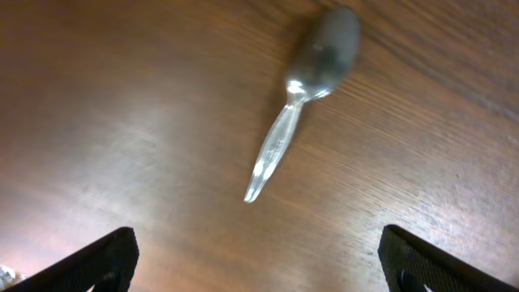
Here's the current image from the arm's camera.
what move, relative to the hand itself, reaches the spoon at [323, 61]
1) 29mm right, 54mm up, 54mm forward
2) 29mm right, 54mm down, 54mm forward
3) 29mm left, 54mm down, 54mm forward
4) 29mm left, 54mm up, 54mm forward
Answer: 1)
